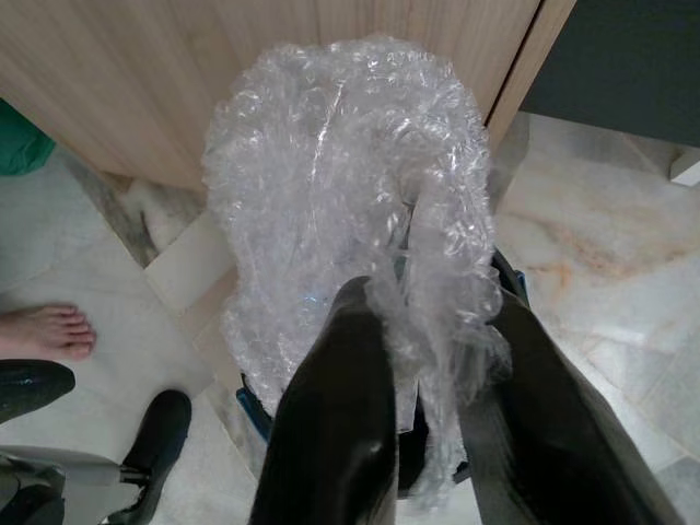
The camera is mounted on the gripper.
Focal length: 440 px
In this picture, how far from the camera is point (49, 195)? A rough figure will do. Its depth is about 31 inches.
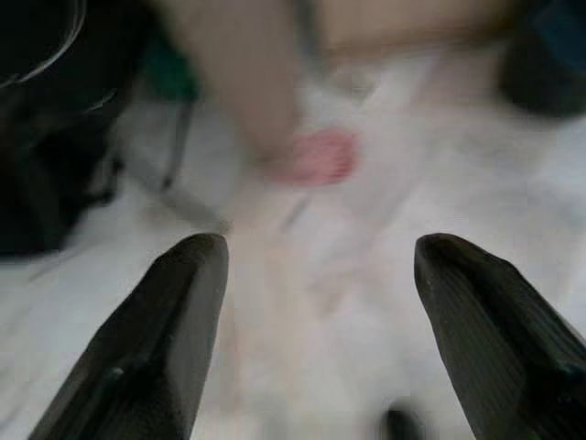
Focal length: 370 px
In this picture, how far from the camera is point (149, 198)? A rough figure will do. Its depth is about 37 inches.
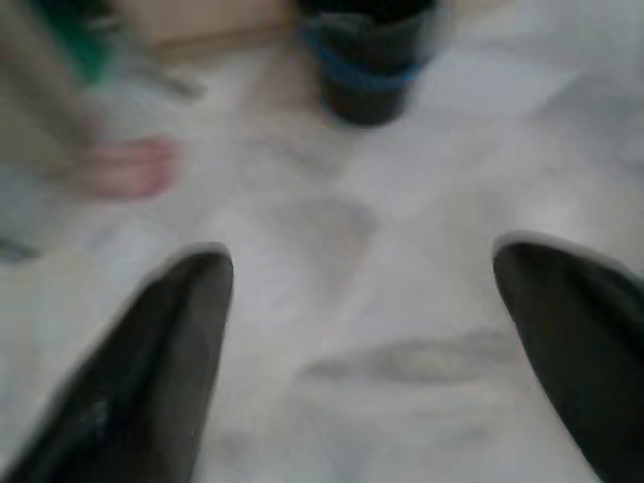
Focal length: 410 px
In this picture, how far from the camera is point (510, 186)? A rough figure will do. Its depth is about 33 inches.
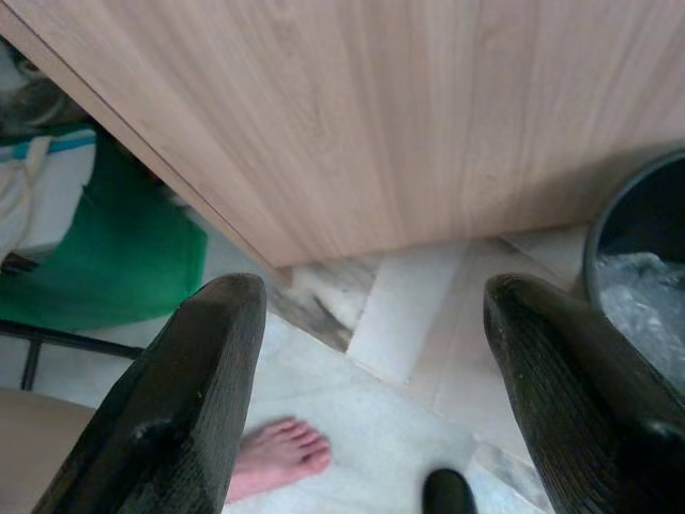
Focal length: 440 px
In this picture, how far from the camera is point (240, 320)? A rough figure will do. Its depth is about 3 inches.
